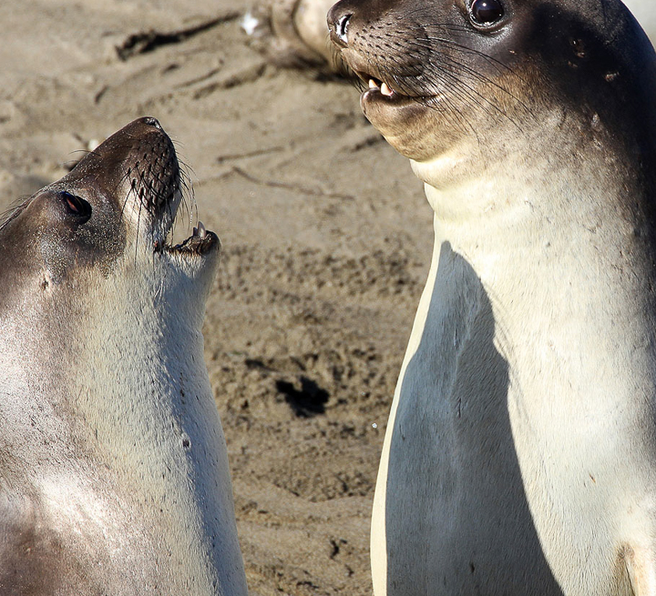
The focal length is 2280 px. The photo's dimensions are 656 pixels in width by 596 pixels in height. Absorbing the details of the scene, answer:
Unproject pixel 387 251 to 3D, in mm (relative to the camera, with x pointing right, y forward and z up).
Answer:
(306, 11718, 239)

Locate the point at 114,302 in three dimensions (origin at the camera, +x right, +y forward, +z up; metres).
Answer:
(-0.51, 5.49, -0.01)

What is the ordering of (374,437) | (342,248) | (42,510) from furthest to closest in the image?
(342,248) → (374,437) → (42,510)

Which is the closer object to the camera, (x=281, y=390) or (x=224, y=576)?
(x=224, y=576)

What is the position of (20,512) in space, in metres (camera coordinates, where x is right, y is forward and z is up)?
(-0.73, 5.40, -0.51)

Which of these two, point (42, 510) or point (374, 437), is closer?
point (42, 510)

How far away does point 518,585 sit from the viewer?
555cm

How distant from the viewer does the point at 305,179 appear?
12927mm

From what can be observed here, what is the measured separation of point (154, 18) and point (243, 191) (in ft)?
10.5

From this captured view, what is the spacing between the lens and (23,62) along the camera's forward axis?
582 inches

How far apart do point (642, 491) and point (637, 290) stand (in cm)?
51

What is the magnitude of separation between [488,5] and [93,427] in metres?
1.53

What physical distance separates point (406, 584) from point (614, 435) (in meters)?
0.87

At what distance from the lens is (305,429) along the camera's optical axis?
362 inches

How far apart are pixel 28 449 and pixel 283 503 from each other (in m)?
3.13

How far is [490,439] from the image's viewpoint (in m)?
5.62

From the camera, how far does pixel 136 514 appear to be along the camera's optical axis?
5318 millimetres

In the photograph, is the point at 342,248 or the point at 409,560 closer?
the point at 409,560

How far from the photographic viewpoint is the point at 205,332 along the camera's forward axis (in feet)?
34.2

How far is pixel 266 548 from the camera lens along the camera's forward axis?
313 inches

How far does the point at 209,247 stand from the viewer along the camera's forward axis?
587 cm

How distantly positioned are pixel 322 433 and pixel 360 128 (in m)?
5.02

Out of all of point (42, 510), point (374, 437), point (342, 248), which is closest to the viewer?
point (42, 510)
